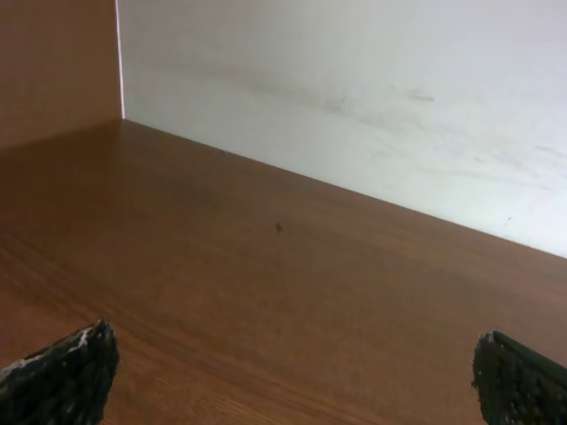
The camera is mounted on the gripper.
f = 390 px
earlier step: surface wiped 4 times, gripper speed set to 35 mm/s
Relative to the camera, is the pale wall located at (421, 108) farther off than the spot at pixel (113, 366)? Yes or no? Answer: Yes.
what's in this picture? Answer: a mostly bare brown wooden surface against a scuffed whitish wall, with dark textured gripper fingers poking in at the bottom corners.
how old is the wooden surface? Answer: can't tell its age from a photo.
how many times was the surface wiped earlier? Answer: 4 times
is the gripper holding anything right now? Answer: no, there's nothing between its fingers.
